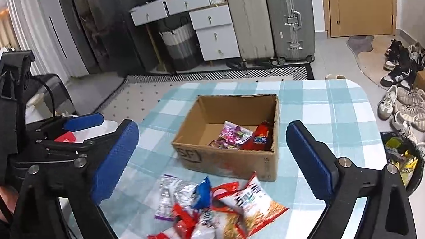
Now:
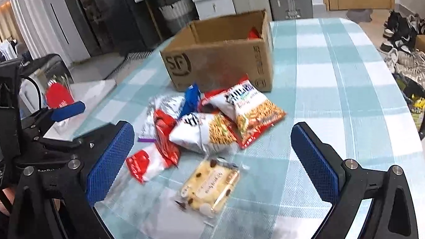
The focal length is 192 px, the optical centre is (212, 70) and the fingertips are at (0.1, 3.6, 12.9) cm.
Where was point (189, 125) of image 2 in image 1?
[206, 226]
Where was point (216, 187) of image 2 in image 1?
out of view
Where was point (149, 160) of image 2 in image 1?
out of view
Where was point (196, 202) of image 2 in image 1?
out of view
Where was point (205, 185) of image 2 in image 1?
out of view
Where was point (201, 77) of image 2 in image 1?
[211, 168]
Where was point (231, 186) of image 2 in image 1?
out of view
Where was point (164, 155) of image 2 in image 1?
out of view
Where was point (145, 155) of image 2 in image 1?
[167, 238]
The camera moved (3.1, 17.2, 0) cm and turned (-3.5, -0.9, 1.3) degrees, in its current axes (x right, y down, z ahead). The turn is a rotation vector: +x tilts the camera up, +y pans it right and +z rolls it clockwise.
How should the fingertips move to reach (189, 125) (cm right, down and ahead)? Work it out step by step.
Same point in image 1: (206, 226)
Lens distortion: too large to triangulate
Depth by eye ≈ 25.7 cm
Right of the camera ≈ -3.3 cm
Down from the camera ≈ 7.6 cm
From the fingertips = (right, down, depth) - fingertips = (-3.3, 7.6, 25.7) - (0.1, 3.6, 12.9) = (-3.4, 4.0, 12.8) cm
Between the fingers? no
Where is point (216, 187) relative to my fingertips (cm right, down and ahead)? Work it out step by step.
Same point in image 1: out of view, so can't triangulate
Depth by eye ≈ 21.0 cm
Right of the camera ≈ 0.4 cm
Down from the camera ≈ 14.8 cm
From the fingertips = (right, down, depth) - fingertips = (0.4, 14.8, 21.0) - (0.1, 3.6, 12.9) = (0.3, 11.2, 8.1) cm
Between the fingers? no
